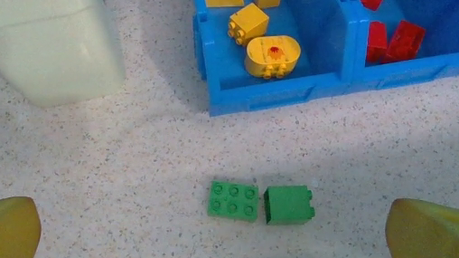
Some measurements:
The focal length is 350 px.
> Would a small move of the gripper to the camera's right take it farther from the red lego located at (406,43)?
No
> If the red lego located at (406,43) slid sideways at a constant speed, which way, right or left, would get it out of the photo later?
Left
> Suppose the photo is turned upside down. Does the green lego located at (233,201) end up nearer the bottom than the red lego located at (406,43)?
No
